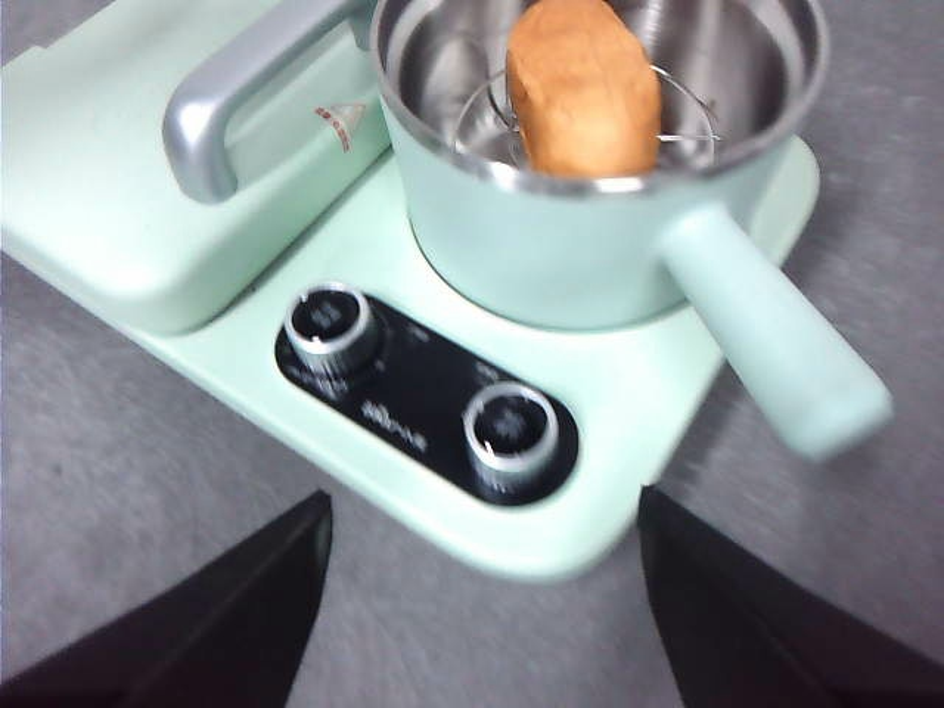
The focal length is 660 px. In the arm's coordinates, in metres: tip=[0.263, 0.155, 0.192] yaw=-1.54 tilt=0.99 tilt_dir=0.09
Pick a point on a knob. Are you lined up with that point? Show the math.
Knob: at (332, 331)
Spot straight below the gripper: (522, 677)
Error right in the image ≈ -0.068 m
Error up in the image ≈ 0.107 m
Image right, in the arm's axes = (cos(yaw), sin(yaw)) = (cos(-1.54), sin(-1.54)) = (0.031, -1.000)
Image up, in the arm's axes = (-sin(yaw), cos(yaw)) = (1.000, 0.031)
Move = error right · image right + error up · image up = -0.068 · (0.031, -1.000) + 0.107 · (1.000, 0.031) = (0.105, 0.071) m
Target = tip + move = (0.263, 0.155) + (0.105, 0.071) = (0.368, 0.226) m
Length of the move = √(0.105² + 0.071²) = 0.127 m
Lined up (within 0.02 m)? 0.127 ≥ 0.02, so no
